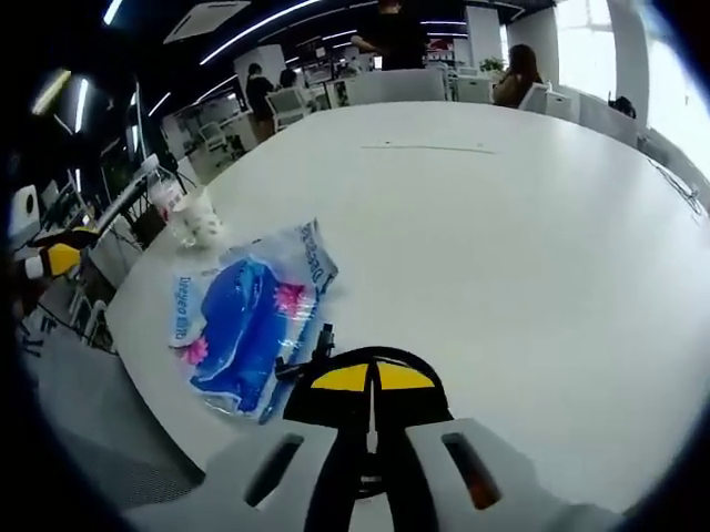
[request] Please report the distance between the lens and pixel [333, 176]. Use centimeters. Digits only.
[reply] 38.2
[request] How far is pixel [193, 299] located from pixel [333, 176], in centimeters? Digits only.
[reply] 29.1
[request] Does pixel [455, 279] or pixel [368, 149] sit farther from the camera?
[reply] pixel [368, 149]
[request] which is nearer, pixel [281, 330] or pixel [193, 299]
[reply] pixel [281, 330]
[request] What's the camera depth reading for pixel [417, 300], in centimeters? Digits only.
[reply] 19.2
[request] What's the camera depth reading for pixel [201, 188], in centimeters? Digits only.
[reply] 28.8
[request] How far do you reckon pixel [201, 188] is from pixel [455, 279], in centimeters? Digits only.
[reply] 37.1
